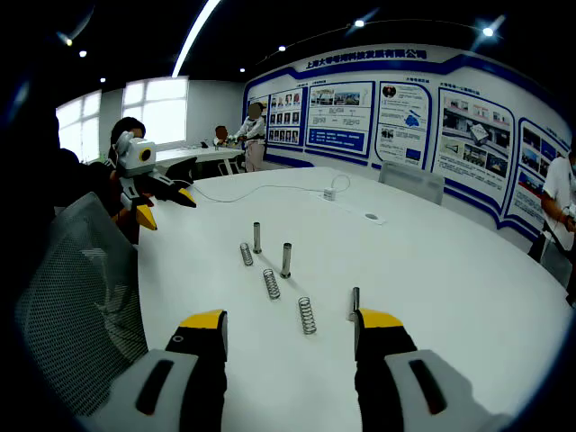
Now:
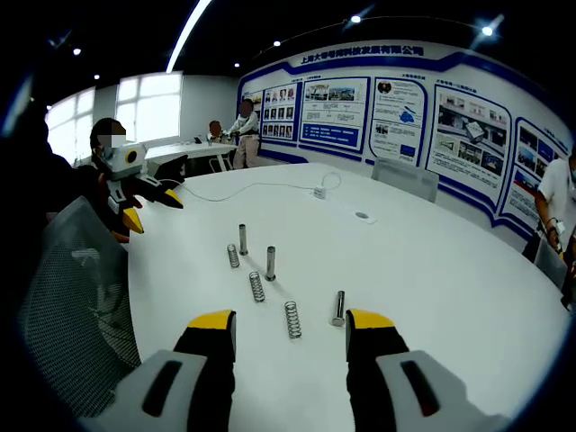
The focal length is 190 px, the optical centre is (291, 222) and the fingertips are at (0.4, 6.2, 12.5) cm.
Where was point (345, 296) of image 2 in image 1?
[359, 293]
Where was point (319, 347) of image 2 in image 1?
[333, 344]
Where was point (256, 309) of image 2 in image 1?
[271, 305]
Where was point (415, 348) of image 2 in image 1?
[423, 347]
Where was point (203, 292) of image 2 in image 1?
[216, 290]
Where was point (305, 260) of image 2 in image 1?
[318, 258]
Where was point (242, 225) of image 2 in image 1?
[257, 223]
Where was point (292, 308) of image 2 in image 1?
[306, 303]
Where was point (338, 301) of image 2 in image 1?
[354, 297]
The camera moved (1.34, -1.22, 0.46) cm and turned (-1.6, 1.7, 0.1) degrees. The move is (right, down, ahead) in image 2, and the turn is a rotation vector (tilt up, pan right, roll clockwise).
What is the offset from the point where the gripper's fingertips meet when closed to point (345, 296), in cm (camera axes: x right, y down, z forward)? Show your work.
In image 1: (359, 293)
Lens distortion: small
With the camera's turn undone = (359, 293) rotated by (1.6, -1.7, -0.1) degrees = (352, 286)
Shift in y = 286 - 296 = -10 px
Pixels from centre = 286 - 222 = 64 px
Depth = (focal length * move down - pixels from centre * move ahead) / shift = (190 * (-1.22) - 64 * 0.46) / (-10) = (-231.8 - 29.44) / (-10) = -261.24 / (-10) = 26.1 cm
Right of the camera ≈ 8.0 cm
Down from the camera ≈ 11.0 cm
From the fingertips = (right, down, depth) - fingertips = (8.0, 11.0, 26.1) - (0.4, 6.2, 12.5) = (7.6, 4.8, 13.6) cm
Is that point where the fingertips would close? no
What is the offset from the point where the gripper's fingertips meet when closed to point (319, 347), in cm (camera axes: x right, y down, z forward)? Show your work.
In image 1: (333, 344)
Lens distortion: too large to triangulate
Depth by eye ≈ 18.9 cm
Right of the camera ≈ 3.4 cm
Down from the camera ≈ 14.9 cm
From the fingertips = (right, down, depth) - fingertips = (3.4, 14.9, 18.9) - (0.4, 6.2, 12.5) = (3.0, 8.7, 6.4) cm
Is that point where the fingertips would close? no
